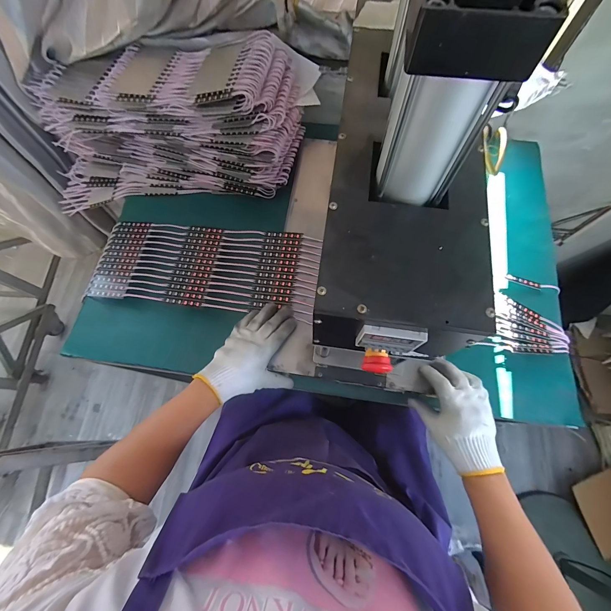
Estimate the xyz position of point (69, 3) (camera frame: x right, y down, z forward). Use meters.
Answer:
(-0.426, -0.545, 0.542)

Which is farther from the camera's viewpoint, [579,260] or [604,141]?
[579,260]

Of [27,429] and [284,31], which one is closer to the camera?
[284,31]

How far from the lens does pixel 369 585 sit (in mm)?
213

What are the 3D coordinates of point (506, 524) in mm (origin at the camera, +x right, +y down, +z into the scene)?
(247, 269, 368)

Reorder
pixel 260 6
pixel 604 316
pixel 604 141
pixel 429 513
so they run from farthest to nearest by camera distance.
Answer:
pixel 604 316, pixel 604 141, pixel 260 6, pixel 429 513

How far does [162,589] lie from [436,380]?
0.401 meters

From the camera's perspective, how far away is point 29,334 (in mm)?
1174

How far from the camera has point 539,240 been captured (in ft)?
2.057

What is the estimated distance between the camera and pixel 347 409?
2.222 feet

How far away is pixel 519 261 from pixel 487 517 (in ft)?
1.568

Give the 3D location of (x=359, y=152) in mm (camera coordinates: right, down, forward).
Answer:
(47, -134, 262)

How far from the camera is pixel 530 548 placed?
351 mm

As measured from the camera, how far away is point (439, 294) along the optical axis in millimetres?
216

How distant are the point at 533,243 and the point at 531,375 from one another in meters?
0.278

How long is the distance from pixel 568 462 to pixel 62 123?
5.936 ft

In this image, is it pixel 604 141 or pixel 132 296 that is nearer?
pixel 132 296

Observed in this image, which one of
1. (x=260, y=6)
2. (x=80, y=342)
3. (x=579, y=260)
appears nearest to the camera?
(x=80, y=342)

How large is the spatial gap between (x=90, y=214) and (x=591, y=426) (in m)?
1.910

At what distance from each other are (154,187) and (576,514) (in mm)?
1657

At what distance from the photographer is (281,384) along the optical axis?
504 mm

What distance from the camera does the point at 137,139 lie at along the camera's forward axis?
64.1cm

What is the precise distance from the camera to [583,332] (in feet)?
3.979
